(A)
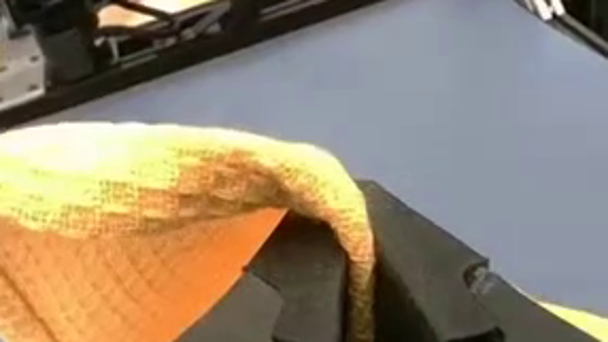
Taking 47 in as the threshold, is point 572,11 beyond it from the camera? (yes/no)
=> No
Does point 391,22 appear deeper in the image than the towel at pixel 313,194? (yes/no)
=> Yes
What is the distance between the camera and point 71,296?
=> The distance between the camera and point 71,296 comes out to 4.1 in.
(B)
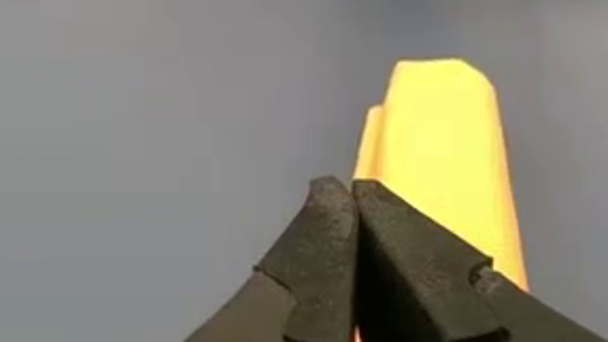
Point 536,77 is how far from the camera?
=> The range from the camera to point 536,77 is 18.7 in.
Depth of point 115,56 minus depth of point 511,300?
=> Along the optical axis, point 115,56 is offset behind point 511,300 by 15.8 in.
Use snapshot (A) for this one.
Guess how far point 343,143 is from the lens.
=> Seen from the camera, point 343,143 lies at a depth of 18.1 in.
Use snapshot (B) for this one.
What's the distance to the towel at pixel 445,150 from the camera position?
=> From the lens, the towel at pixel 445,150 is about 12.4 in away.
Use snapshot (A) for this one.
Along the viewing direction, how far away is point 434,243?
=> In camera coordinates, point 434,243 has a depth of 3.2 in.
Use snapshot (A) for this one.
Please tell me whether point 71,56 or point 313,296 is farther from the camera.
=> Out of point 71,56 and point 313,296, the one further from the camera is point 71,56.
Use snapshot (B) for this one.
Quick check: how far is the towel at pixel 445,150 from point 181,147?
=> Going straight from the towel at pixel 445,150 to point 181,147 covers 5.8 in.
